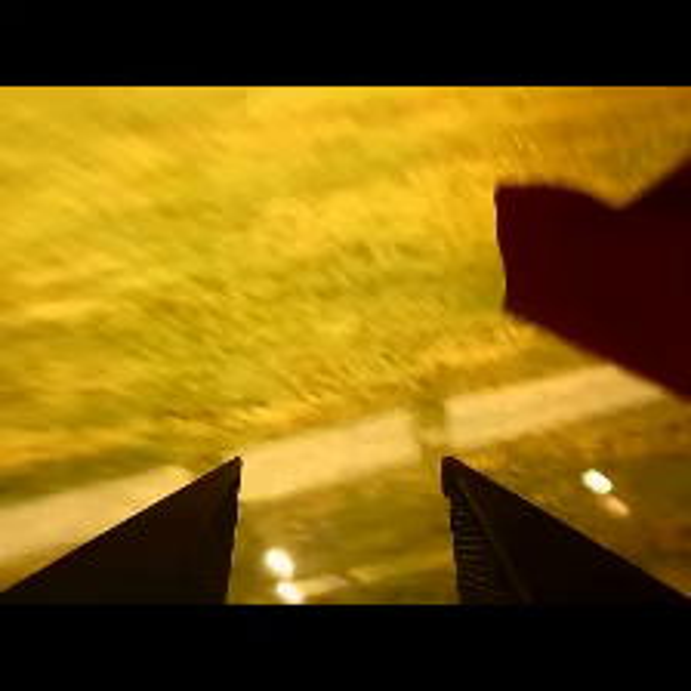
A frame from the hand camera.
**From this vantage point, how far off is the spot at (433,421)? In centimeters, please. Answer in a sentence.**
Measured from the camera, the spot at (433,421) is 31.4 centimeters away.

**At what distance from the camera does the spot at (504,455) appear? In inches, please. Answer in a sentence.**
Seen from the camera, the spot at (504,455) lies at a depth of 12.8 inches.

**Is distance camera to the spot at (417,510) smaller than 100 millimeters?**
no

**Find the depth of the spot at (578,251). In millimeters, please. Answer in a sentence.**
The spot at (578,251) lies at roughly 309 millimeters from the camera.

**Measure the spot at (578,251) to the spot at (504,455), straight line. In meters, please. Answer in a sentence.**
Going straight from the spot at (578,251) to the spot at (504,455) covers 0.092 meters.

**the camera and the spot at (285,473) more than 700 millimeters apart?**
no

